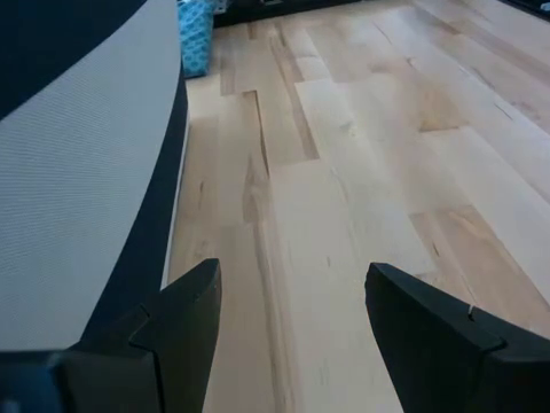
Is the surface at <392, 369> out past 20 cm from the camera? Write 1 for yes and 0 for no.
0

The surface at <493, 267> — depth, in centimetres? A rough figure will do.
21 cm

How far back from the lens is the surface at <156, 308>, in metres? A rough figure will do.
0.07 m

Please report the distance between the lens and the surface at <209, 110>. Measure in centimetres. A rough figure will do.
39 cm

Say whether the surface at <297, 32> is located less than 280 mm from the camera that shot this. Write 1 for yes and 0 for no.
0

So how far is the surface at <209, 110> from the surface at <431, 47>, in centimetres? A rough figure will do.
27 cm

